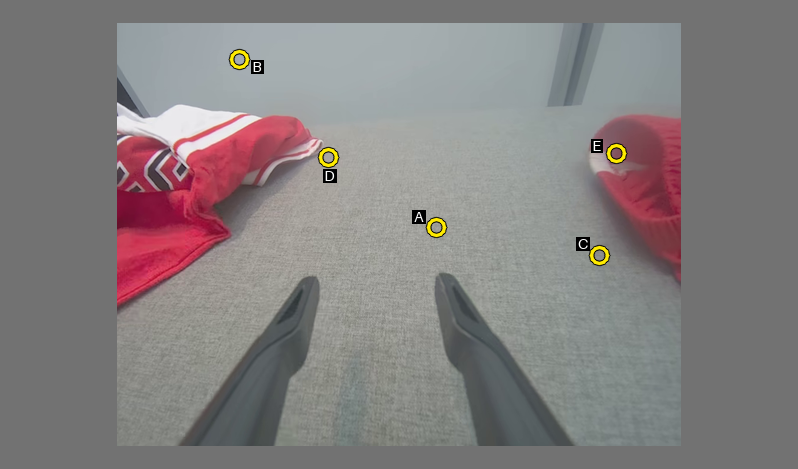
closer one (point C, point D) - Point C.
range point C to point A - 8.5 cm.
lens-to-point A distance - 18.4 cm.
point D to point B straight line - 50.7 cm.
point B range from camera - 58.0 cm.
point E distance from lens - 19.7 cm.
